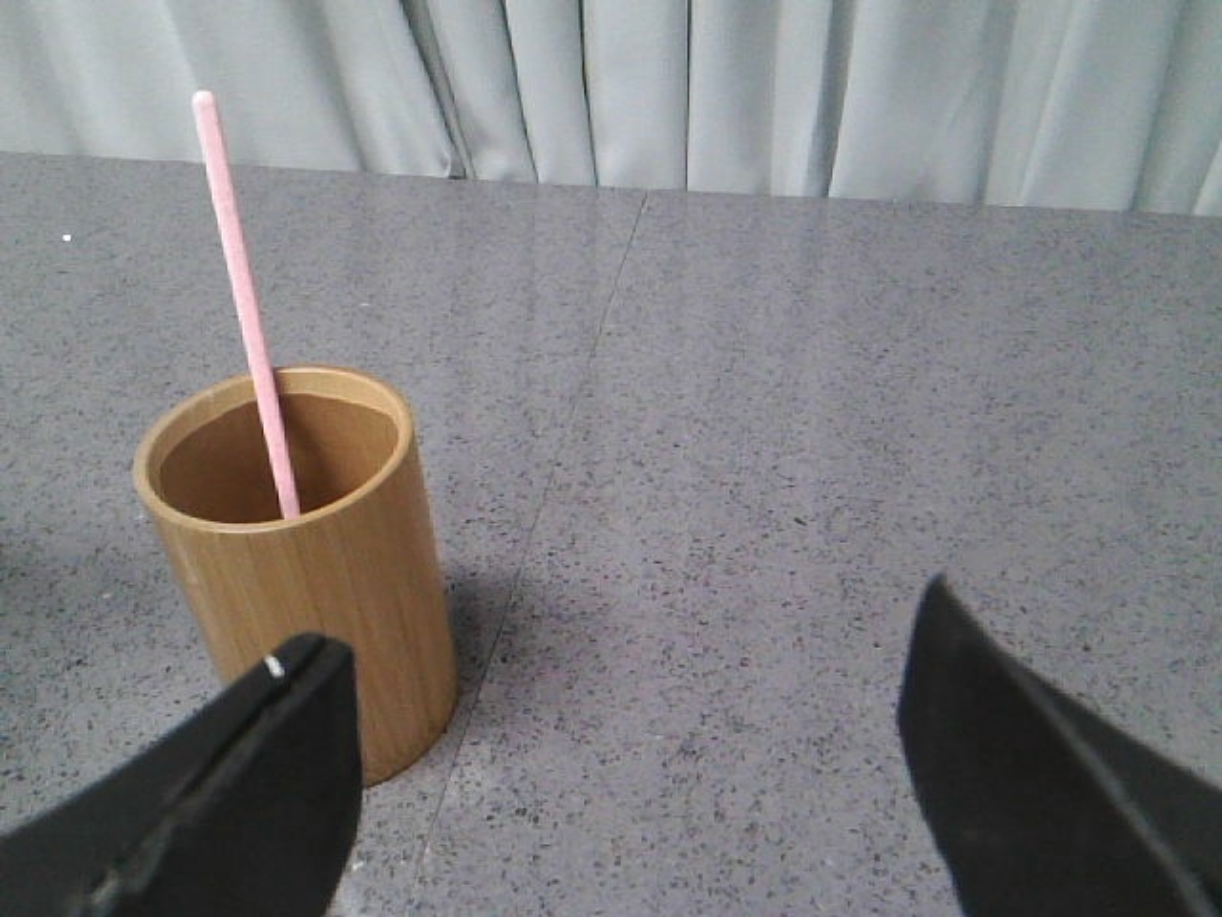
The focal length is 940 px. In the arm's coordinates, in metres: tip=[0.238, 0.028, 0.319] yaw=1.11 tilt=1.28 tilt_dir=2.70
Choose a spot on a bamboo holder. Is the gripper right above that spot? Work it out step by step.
Bamboo holder: pixel (308, 574)
Where the gripper would land: below the image
Error right in the image ≈ -0.095 m
Error up in the image ≈ 0.119 m
Image right, in the arm's axes = (cos(yaw), sin(yaw)) = (cos(1.11), sin(1.11)) = (0.445, 0.896)
Image up, in the arm's axes = (-sin(yaw), cos(yaw)) = (-0.896, 0.445)
Move = error right × image right + error up × image up = -0.095 × (0.445, 0.896) + 0.119 × (-0.896, 0.445) = (-0.149, -0.032) m
Goal = tip + move = (0.238, 0.028) + (-0.149, -0.032) = (0.089, -0.004) m
Distance to move = √((-0.149)² + (-0.032)²) = 0.152 m
Lined up (within 0.02 m)? 0.152 ≥ 0.02, so no
